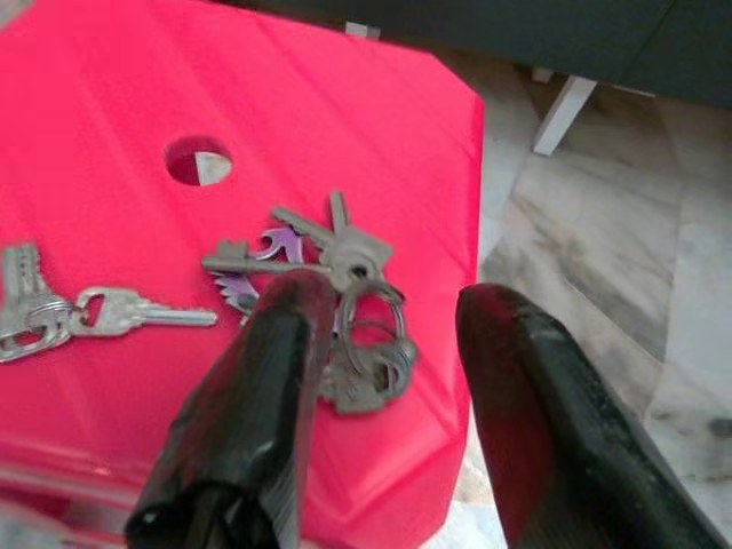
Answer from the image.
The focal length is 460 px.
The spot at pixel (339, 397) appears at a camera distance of 151 mm.
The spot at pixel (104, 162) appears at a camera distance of 195 mm.
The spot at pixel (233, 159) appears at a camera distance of 207 mm.
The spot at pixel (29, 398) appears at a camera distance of 141 mm.
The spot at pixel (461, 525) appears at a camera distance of 547 mm.
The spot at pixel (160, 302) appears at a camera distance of 166 mm.
